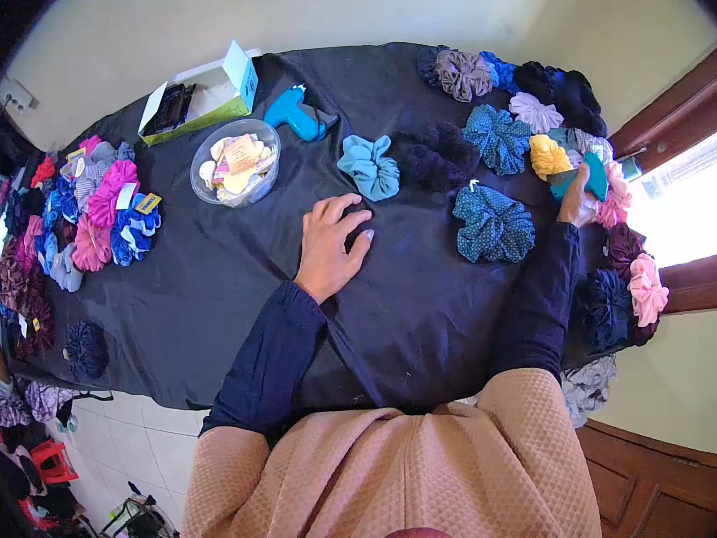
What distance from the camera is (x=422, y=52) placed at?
455 millimetres

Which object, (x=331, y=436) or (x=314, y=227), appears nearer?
(x=331, y=436)

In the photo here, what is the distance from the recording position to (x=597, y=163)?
0.33 m

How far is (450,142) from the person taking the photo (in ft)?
1.24

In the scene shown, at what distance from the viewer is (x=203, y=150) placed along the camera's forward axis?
0.35 meters

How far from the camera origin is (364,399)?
358 millimetres

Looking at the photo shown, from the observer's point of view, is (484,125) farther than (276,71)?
No

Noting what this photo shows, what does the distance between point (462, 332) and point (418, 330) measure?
66mm

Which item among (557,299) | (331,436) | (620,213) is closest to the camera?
(331,436)

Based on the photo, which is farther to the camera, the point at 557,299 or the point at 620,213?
the point at 620,213

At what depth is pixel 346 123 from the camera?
1.391 ft

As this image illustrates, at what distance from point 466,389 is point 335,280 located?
0.25 metres

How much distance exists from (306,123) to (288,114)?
41 millimetres

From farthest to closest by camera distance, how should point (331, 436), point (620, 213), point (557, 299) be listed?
point (620, 213)
point (557, 299)
point (331, 436)

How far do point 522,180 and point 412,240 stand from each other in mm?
254

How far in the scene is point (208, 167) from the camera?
37.8 cm

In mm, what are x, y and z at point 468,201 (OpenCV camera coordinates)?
(165, -104, 387)

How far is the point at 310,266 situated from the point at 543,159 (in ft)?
1.47

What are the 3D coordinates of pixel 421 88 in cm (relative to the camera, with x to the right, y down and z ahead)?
(11.8, -36.0, 45.4)

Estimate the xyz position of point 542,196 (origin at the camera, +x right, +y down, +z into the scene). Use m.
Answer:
(0.333, -0.137, 0.409)

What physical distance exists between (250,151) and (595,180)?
594 millimetres

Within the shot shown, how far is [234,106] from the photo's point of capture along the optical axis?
0.39 m

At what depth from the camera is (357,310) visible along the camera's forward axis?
0.37m
